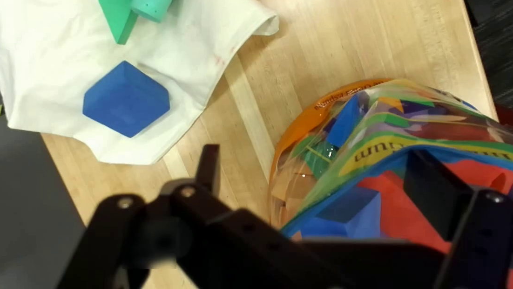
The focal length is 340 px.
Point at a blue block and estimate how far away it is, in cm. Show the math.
Pixel: (125, 98)
Opposite edges: (97, 82), (154, 121)
Apparent span = √((154 − 97)² + (121 − 82)²) = 69 px
Real span ≈ 8.3 cm
Distance = focal length × real span / apparent span = 340 × 8.3 / 69 = 40.9 cm
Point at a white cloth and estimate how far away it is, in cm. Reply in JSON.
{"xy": [47, 60], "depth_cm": 42.1}
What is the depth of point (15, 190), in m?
1.864
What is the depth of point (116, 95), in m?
0.407
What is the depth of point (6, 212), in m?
1.913
